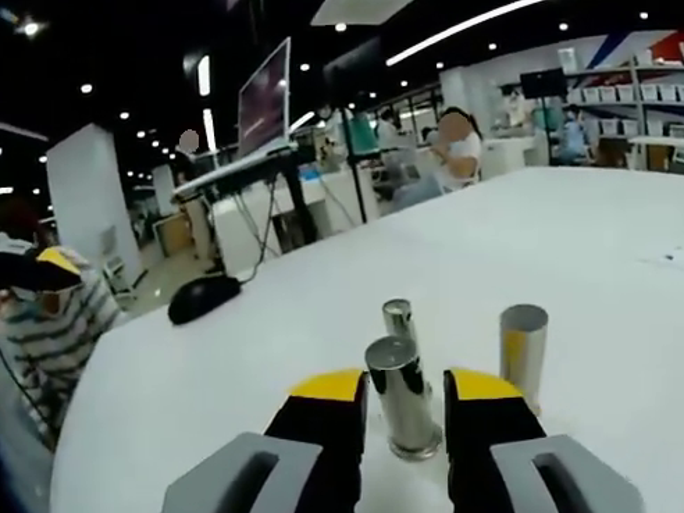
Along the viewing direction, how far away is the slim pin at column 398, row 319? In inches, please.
5 inches
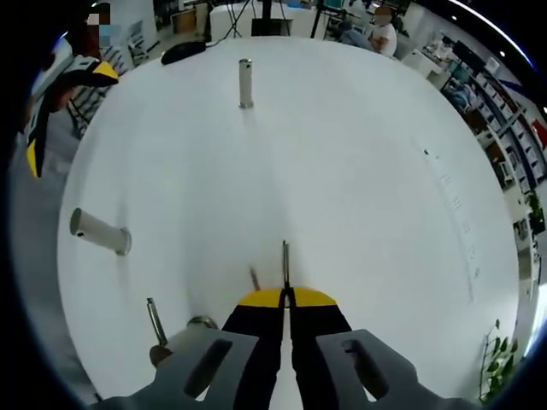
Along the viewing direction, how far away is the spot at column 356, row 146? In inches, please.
7 inches
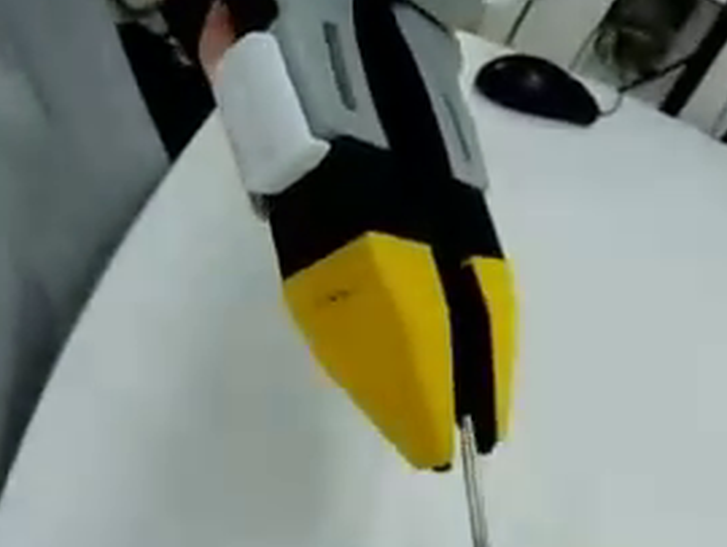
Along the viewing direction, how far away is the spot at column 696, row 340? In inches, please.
13 inches
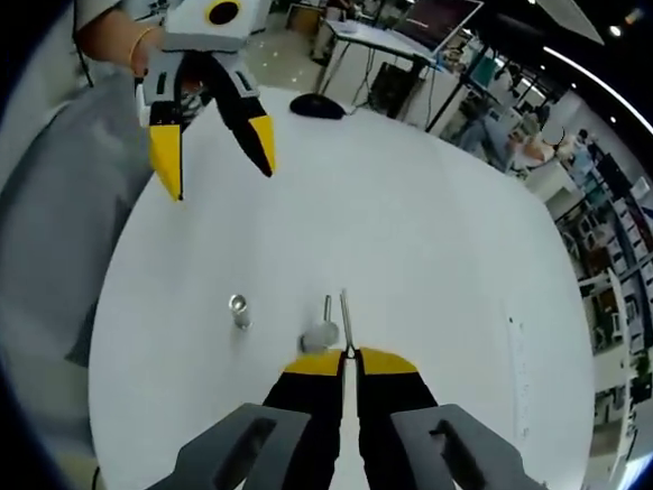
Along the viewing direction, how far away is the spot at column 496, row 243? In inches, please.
15 inches
